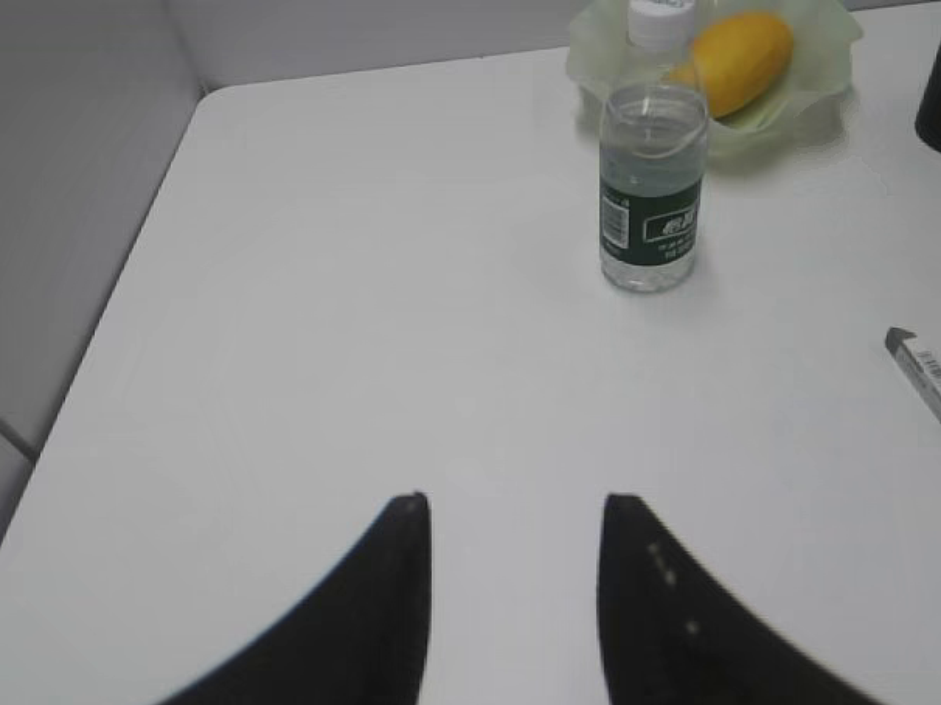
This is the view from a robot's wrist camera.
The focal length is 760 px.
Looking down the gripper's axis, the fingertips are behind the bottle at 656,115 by 31.1 centimeters.
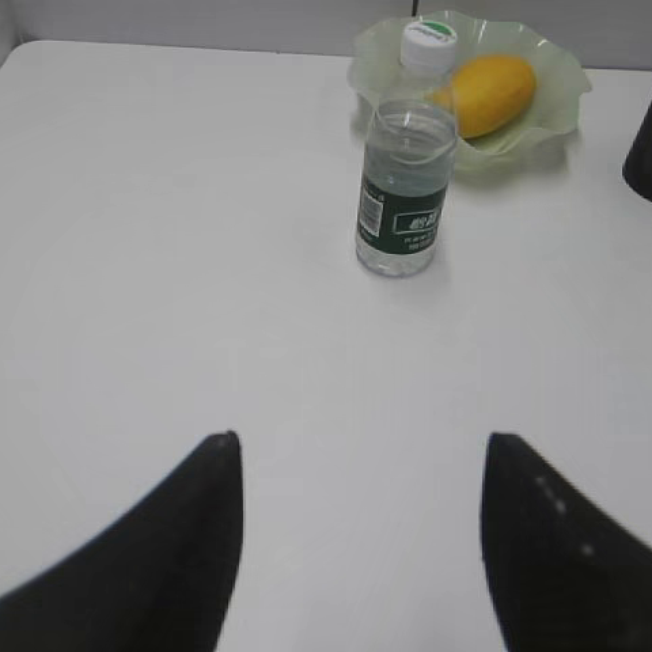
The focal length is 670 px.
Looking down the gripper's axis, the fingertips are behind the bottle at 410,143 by 31.5 centimeters.
